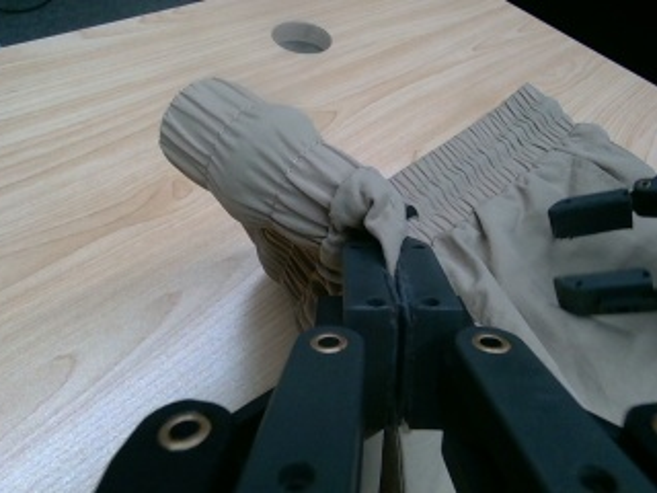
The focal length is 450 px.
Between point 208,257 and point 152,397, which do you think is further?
point 208,257

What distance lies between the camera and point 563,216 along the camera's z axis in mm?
240

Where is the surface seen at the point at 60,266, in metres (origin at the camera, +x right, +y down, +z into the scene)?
(-0.130, 0.010, 0.219)

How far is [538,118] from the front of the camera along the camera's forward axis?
1.064ft

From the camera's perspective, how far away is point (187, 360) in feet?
0.655

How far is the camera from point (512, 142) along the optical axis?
1.016 ft

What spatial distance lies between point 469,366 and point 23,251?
23.1 cm

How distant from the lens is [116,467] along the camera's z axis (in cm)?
5.2

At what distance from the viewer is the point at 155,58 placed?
1.080 feet

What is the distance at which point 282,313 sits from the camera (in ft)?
0.721

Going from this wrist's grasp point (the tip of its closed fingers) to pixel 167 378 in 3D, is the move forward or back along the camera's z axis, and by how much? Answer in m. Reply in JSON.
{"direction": "forward", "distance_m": 0.080}

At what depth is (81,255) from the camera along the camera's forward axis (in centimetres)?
22.4

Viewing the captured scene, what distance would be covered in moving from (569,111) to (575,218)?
172 millimetres

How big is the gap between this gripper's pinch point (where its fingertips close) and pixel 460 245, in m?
0.149

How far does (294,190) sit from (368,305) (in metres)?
0.050

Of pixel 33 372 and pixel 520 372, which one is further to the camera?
pixel 33 372

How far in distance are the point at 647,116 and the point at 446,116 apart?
0.635ft

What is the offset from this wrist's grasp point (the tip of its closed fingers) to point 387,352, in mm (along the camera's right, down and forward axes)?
(-2, 11, -35)

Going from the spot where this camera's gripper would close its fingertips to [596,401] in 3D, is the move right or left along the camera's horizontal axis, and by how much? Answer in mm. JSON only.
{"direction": "right", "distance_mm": 114}

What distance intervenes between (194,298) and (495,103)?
0.281 meters

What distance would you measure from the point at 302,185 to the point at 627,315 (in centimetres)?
20.8

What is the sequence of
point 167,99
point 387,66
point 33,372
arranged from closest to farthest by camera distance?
point 33,372, point 167,99, point 387,66

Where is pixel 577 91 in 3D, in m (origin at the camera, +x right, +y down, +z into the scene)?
(0.220, -0.137, 0.386)

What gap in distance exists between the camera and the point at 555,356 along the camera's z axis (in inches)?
8.56

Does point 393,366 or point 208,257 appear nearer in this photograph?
point 393,366

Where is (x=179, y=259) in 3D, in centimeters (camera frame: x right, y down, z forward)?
(-7.6, 0.7, 23.0)

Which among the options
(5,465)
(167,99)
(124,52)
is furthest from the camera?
(124,52)
